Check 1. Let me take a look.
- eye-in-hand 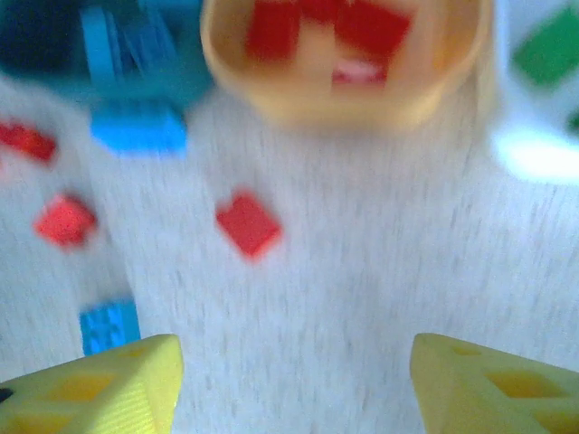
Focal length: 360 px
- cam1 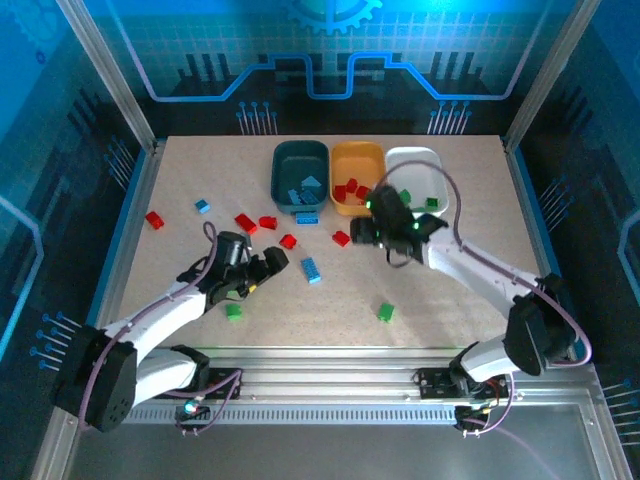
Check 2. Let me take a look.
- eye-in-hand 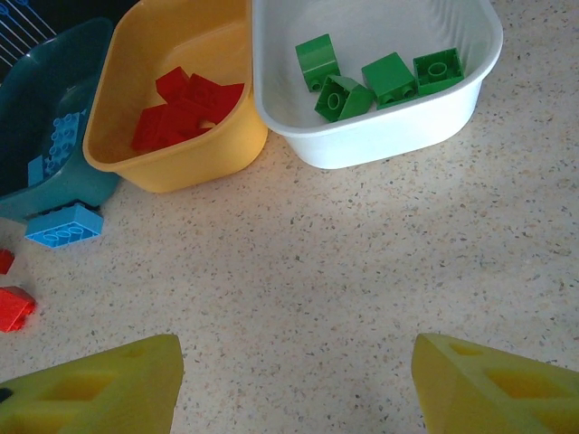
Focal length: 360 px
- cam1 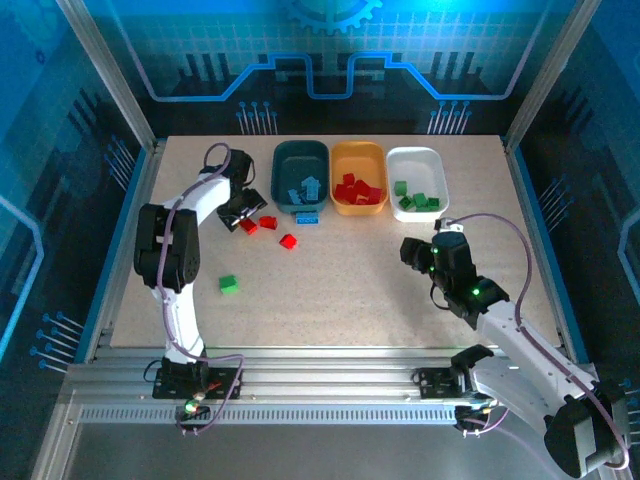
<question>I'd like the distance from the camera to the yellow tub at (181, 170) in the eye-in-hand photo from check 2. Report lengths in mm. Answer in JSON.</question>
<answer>{"value_mm": 295}</answer>
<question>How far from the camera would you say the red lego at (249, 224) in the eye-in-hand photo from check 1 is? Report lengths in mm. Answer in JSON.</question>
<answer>{"value_mm": 240}</answer>
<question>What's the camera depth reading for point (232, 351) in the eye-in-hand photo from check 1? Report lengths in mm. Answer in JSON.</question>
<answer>{"value_mm": 241}</answer>
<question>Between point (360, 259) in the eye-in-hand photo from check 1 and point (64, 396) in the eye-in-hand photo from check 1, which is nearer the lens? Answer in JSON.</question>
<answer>{"value": "point (64, 396) in the eye-in-hand photo from check 1"}</answer>
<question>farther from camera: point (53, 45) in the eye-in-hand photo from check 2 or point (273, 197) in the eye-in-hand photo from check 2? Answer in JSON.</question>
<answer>{"value": "point (53, 45) in the eye-in-hand photo from check 2"}</answer>
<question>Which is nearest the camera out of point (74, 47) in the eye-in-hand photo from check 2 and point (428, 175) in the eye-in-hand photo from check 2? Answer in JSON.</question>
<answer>{"value": "point (428, 175) in the eye-in-hand photo from check 2"}</answer>
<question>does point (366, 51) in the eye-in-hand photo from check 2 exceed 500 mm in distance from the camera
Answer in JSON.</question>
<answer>{"value": false}</answer>
